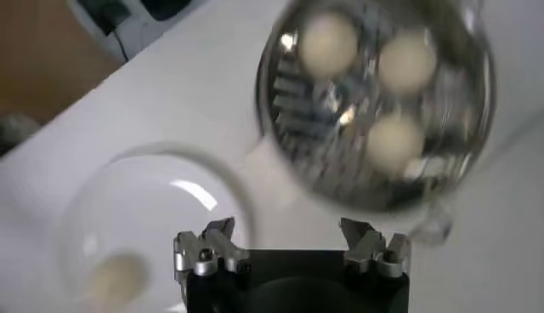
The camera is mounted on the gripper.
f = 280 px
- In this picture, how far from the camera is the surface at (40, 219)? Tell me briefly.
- The camera sees the surface at (40, 219) at a depth of 0.465 m.
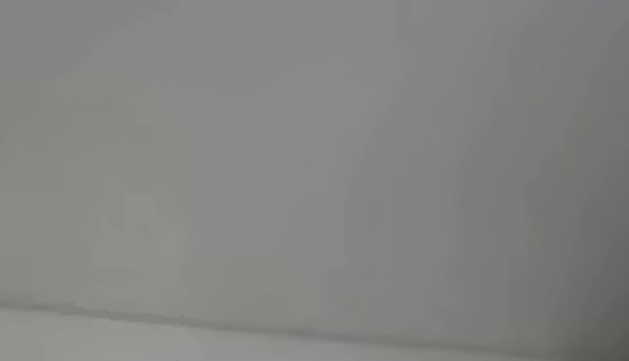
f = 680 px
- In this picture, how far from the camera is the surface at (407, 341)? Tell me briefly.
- The camera sees the surface at (407, 341) at a depth of 0.667 m.
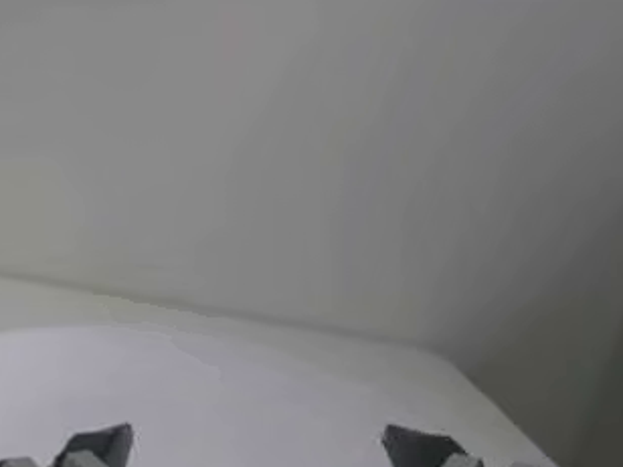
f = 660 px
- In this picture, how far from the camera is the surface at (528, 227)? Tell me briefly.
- The camera sees the surface at (528, 227) at a depth of 0.703 m.
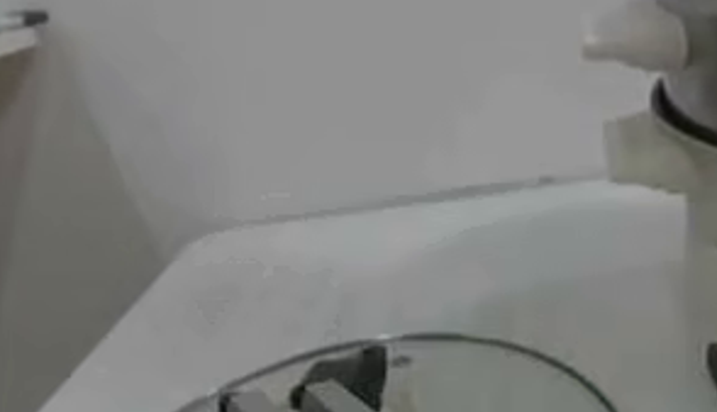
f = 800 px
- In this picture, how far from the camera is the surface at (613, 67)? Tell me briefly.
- The camera sees the surface at (613, 67) at a depth of 0.664 m.
